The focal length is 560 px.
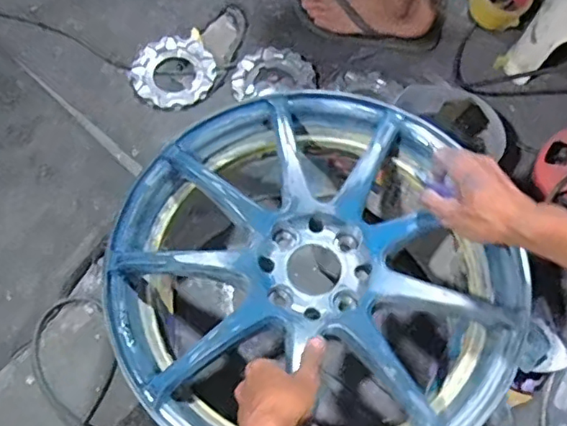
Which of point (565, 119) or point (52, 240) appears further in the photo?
point (565, 119)

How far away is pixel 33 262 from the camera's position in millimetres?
794

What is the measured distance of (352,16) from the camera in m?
0.95

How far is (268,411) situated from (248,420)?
0.02 metres

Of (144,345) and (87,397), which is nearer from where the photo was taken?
(144,345)

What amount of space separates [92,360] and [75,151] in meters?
0.33

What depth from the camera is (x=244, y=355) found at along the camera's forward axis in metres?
0.72

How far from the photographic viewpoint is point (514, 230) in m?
0.49

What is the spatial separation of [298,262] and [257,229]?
0.580 ft

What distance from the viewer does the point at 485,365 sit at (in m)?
0.54

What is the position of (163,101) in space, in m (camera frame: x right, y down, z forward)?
(-0.193, -0.179, 0.900)

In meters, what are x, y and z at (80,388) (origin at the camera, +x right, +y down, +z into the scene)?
(-0.260, 0.226, 0.715)

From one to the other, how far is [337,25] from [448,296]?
57.4 centimetres

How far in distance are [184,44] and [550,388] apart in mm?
747

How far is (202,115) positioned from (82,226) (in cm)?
25.3

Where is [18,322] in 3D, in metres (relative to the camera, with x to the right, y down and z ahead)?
(-0.359, 0.148, 0.755)

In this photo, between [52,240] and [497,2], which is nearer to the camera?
[52,240]

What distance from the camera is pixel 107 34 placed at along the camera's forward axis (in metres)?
0.97

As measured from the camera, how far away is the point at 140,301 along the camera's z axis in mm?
586

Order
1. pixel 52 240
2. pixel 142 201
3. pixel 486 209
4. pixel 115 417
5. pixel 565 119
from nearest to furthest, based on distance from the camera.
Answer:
pixel 486 209, pixel 142 201, pixel 115 417, pixel 52 240, pixel 565 119

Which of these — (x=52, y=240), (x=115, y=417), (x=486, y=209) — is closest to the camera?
(x=486, y=209)

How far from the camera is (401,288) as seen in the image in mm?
574

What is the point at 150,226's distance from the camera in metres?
0.62
